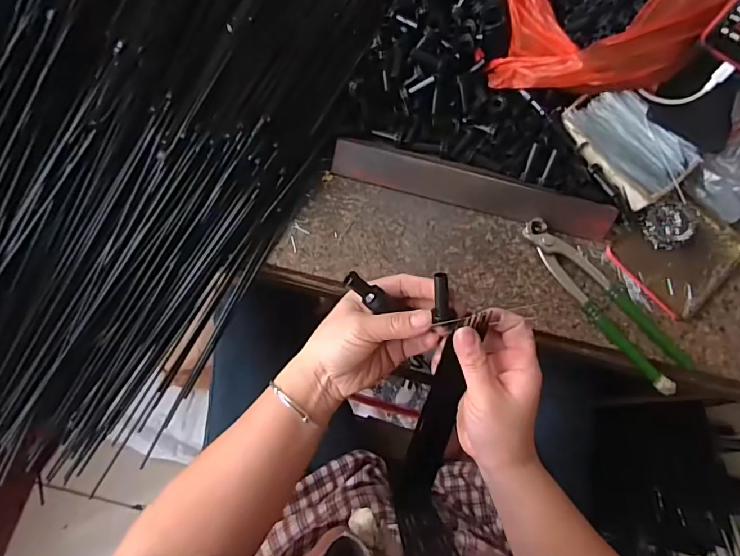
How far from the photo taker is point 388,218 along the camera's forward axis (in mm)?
450

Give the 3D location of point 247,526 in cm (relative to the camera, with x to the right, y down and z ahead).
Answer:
(-9.1, 18.4, 32.8)

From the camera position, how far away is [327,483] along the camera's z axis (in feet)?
1.603

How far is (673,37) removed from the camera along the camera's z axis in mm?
415

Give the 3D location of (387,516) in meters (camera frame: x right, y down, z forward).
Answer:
(0.016, 0.218, 0.406)

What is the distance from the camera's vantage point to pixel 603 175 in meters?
0.452

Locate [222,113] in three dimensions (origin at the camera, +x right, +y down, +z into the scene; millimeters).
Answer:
(-139, -155, 418)

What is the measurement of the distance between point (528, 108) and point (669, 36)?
13.3cm

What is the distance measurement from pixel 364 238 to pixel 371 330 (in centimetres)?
14.1

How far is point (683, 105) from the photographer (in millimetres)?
439

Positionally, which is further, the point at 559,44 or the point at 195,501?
the point at 559,44

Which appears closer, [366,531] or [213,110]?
[366,531]

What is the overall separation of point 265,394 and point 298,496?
0.607 ft

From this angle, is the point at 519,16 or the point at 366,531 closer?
the point at 366,531

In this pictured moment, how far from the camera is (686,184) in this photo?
477 mm

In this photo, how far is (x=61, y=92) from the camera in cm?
38.5

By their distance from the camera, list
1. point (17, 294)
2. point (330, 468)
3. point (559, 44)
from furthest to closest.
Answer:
point (330, 468) > point (559, 44) > point (17, 294)

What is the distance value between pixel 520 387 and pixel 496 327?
46 mm

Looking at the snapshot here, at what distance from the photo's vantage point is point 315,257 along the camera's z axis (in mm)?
434

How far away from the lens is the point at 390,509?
0.413 metres

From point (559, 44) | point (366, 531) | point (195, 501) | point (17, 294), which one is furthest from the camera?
point (559, 44)

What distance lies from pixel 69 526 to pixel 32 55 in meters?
1.134

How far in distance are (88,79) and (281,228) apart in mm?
212
